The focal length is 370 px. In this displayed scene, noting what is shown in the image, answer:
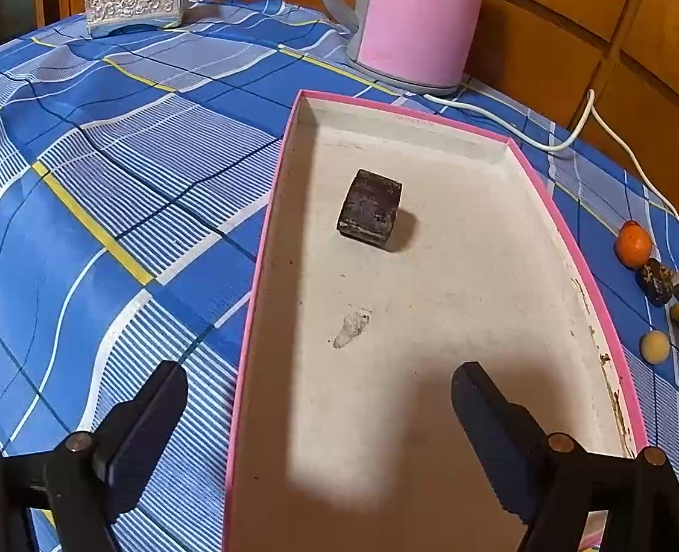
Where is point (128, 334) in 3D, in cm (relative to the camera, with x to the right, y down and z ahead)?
(-9.5, 2.8, 14.7)

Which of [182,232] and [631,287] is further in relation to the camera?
[631,287]

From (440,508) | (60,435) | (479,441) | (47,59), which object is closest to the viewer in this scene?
(479,441)

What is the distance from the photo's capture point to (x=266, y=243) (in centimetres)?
15.5

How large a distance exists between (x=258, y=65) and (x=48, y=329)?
0.338m

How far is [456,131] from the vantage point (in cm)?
27.8

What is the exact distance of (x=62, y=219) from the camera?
172mm

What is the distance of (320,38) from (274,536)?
1.800ft

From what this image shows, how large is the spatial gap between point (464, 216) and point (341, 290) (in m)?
0.113

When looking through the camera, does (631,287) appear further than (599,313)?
Yes

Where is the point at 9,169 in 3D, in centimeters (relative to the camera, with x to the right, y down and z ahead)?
(-25.5, -8.0, 19.3)

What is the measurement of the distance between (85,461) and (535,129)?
0.509 m

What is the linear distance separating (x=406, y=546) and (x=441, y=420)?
0.057 m

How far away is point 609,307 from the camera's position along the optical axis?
0.226m

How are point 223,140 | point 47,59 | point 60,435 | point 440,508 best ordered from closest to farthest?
point 440,508, point 60,435, point 223,140, point 47,59

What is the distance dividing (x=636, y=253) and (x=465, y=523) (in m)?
0.280

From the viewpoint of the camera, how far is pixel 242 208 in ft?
0.673

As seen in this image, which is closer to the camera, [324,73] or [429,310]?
[429,310]

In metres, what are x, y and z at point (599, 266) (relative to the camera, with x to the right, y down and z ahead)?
(0.218, -0.006, 0.255)

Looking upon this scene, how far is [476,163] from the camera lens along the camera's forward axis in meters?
0.290

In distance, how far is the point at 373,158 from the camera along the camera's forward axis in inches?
10.32

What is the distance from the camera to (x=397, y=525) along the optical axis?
0.116 meters

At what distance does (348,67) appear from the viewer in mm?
378
